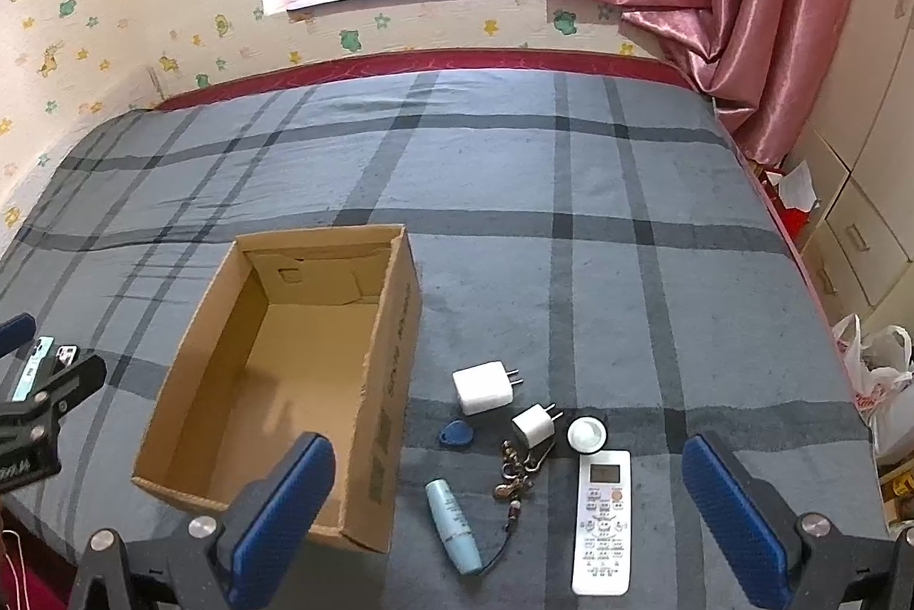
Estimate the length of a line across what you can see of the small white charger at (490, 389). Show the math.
Physical size ≈ 4.5 cm
Edge pixels: (483, 364), (495, 407)
Size in pixels = √((495 − 483)² + (407 − 364)²) = 45 px
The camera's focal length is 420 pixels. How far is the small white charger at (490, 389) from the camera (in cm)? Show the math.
Distance from the camera = focal length × physical size ÷ size in pixels = 420 × 4.5 ÷ 45 = 42.0 cm
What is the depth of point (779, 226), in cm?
60.9
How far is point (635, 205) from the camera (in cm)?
61.3
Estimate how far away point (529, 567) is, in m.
0.313
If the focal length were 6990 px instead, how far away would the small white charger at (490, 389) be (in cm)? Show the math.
Distance from the camera = focal length × physical size ÷ size in pixels = 6990 × 4.5 ÷ 45 = 699.0 cm
